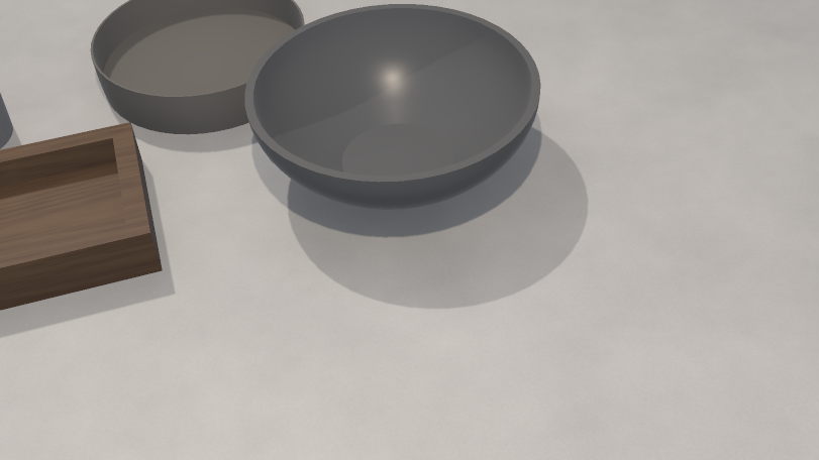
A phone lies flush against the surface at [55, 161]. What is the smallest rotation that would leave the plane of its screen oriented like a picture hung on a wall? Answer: 0°.
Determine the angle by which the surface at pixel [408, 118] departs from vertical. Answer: 59°.
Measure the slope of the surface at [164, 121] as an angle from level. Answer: 86°.
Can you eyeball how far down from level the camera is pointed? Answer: 44°.
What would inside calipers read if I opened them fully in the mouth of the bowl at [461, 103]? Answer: 11.4 cm.
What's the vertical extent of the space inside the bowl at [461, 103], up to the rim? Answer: 4.0 cm.
